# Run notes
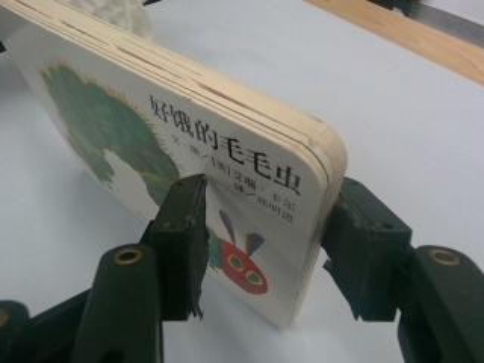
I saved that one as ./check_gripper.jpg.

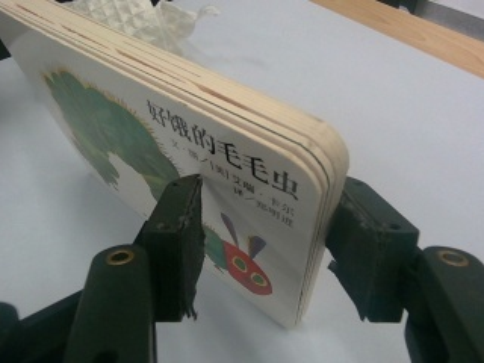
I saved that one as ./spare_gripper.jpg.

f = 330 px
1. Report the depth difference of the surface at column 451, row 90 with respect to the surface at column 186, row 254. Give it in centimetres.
Around 20.7 centimeters deeper.
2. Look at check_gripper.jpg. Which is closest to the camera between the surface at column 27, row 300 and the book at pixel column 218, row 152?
That's the book at pixel column 218, row 152.
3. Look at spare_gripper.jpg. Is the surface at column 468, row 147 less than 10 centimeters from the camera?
no
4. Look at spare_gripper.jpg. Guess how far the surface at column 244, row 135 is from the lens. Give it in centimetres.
Somewhere near 7.3 centimeters.
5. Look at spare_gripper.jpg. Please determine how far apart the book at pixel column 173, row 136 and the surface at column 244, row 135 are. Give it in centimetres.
~2.9 centimeters
